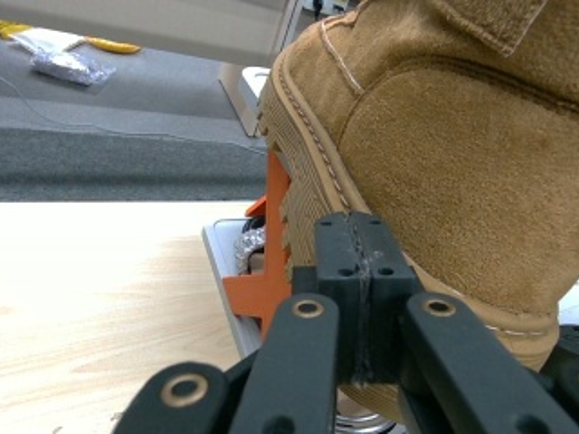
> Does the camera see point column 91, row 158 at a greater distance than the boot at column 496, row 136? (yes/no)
yes
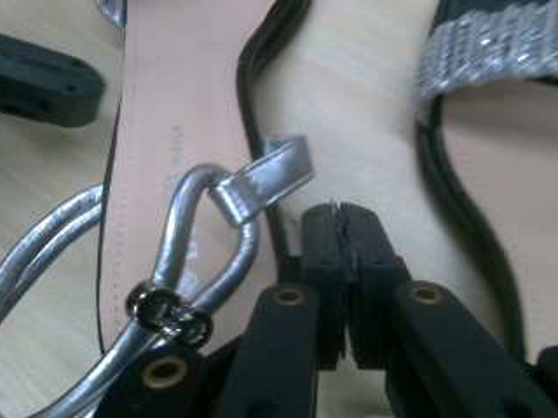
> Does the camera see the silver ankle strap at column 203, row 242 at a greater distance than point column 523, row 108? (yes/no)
no
